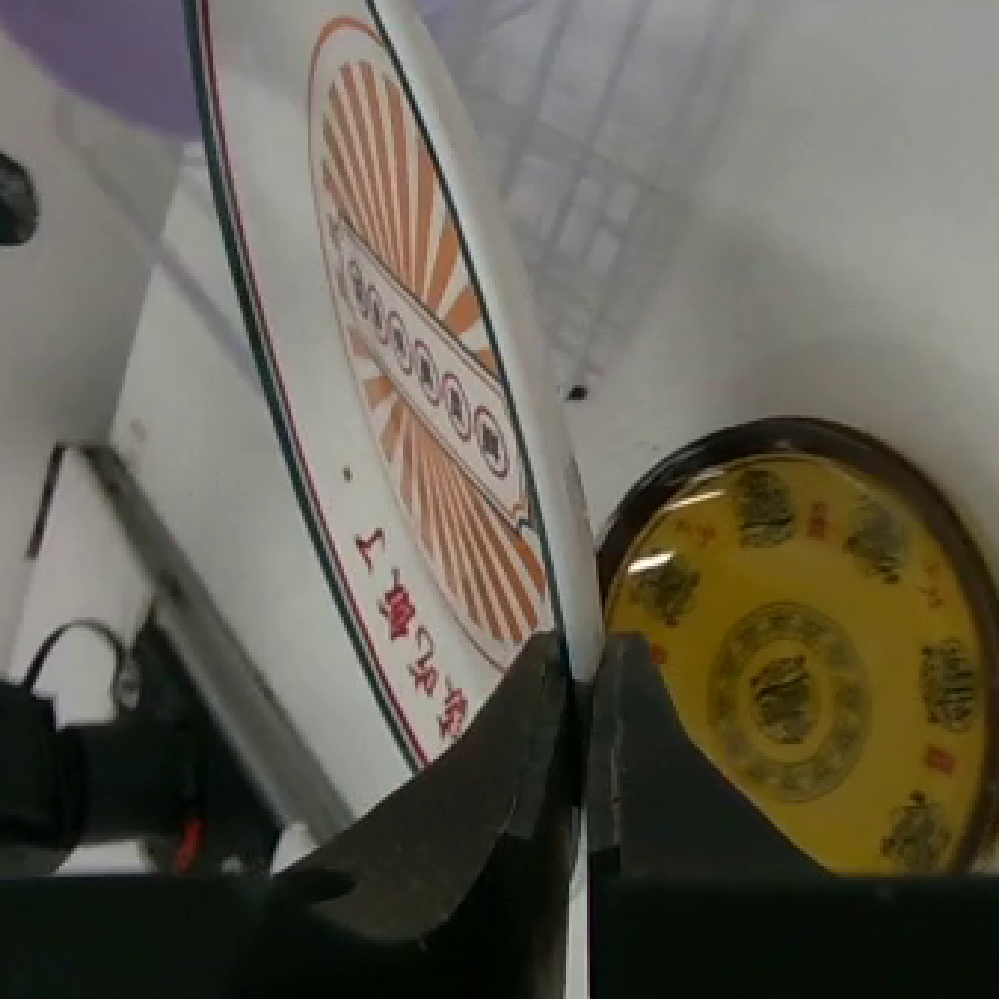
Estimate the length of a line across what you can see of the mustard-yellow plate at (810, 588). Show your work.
True size ≈ 13.2 cm
Edge pixels: (690, 449), (988, 844)
Size in the image = √((988 - 690)² + (844 - 449)²) = 495 px
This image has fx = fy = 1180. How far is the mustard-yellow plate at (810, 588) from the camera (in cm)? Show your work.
Distance from the camera = focal length · true size / size in the image = 1180 · 13.2 / 495 = 31.5 cm
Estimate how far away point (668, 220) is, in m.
0.383
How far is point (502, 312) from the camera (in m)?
0.132
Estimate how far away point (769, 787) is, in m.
0.323
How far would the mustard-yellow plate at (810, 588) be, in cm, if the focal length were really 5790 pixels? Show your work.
Distance from the camera = focal length · true size / size in the image = 5790 · 13.2 / 495 = 154.4 cm
